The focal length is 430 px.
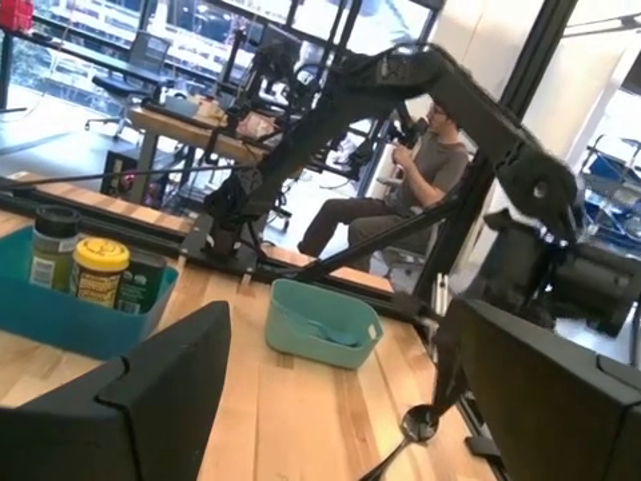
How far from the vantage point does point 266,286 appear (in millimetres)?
724

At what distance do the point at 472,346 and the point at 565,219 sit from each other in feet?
1.159

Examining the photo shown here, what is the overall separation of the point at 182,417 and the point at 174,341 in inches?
0.53

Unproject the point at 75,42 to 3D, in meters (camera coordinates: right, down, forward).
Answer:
(-2.070, -1.674, 3.590)

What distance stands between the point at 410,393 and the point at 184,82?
3.606 meters

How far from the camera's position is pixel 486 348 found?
0.305ft

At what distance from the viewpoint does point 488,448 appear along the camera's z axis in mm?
507

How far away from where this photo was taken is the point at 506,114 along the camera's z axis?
45.7 centimetres

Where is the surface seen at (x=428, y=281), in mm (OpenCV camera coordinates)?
(187, 71, 760)

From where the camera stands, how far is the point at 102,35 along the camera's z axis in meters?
3.560

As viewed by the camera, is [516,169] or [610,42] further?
[610,42]

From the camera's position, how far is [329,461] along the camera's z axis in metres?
0.417

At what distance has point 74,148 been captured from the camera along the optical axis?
363.9cm

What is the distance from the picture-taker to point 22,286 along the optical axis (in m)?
0.400

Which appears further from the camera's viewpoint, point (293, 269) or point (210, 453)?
point (293, 269)

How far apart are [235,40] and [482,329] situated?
365.9cm

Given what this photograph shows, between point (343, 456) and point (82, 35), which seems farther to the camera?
point (82, 35)
